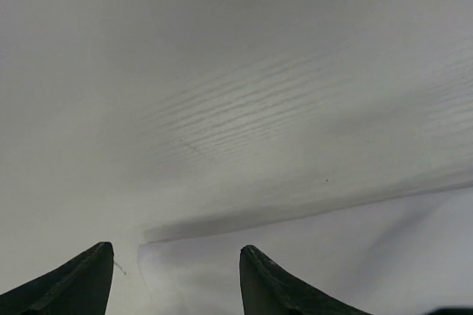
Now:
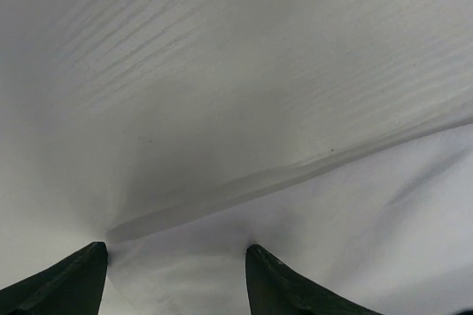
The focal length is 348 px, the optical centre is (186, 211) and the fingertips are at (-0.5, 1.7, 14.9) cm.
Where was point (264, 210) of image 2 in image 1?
[264, 234]
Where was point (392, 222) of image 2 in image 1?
[373, 263]
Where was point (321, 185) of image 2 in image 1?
[313, 224]
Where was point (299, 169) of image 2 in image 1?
[296, 211]
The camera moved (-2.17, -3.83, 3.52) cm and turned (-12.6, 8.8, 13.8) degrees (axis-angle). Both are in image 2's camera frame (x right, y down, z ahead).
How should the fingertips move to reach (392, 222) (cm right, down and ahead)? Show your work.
Same point in image 1: (373, 263)
Lens distortion: small
Corrected for the turn = (373, 263) rotated by (12.6, -8.8, -13.8) degrees = (307, 149)
Shift in x = 307 − 392 = -85 px
Pixels from centre = 307 − 186 = 121 px
Depth = (focal length × move right − pixels from centre × move ahead) ÷ shift = (348 × (-2.17) − 121 × 3.52) ÷ (-85) = (-755.16 − 425.92) ÷ (-85) = -1181.08 ÷ (-85) = 13.9 cm
Right of the camera ≈ 8.4 cm
Down from the camera ≈ 0.4 cm
From the fingertips = (right, down, depth) − fingertips = (8.4, 0.4, 13.9) − (-0.5, 1.7, 14.9) = (8.9, -1.3, -1.0) cm
Is that point where the fingertips would close? no
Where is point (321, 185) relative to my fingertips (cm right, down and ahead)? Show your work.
Same point in image 1: (313, 224)
Lens distortion: small
Corrected for the turn = (313, 224) rotated by (12.6, -8.8, -13.8) degrees = (248, 124)
Shift in x = 248 − 321 = -73 px
Pixels from centre = 248 − 186 = 62 px
Depth = (focal length × move right − pixels from centre × move ahead) ÷ shift = (348 × (-2.17) − 62 × 3.52) ÷ (-73) = (-755.16 − 218.24) ÷ (-73) = -973.4 ÷ (-73) = 13.3 cm
Right of the camera = (x − centre x) × depth ÷ focal length = (321 − 186) × 13.3 ÷ 348 = 5.2 cm
Down from the camera = (y − centre y) × depth ÷ focal length = (185 − 211) × 13.3 ÷ 348 = -1.0 cm
From the fingertips = (right, down, depth) − fingertips = (5.2, -1.0, 13.3) − (-0.5, 1.7, 14.9) = (5.7, -2.7, -1.6) cm
Is that point where the fingertips would close? no
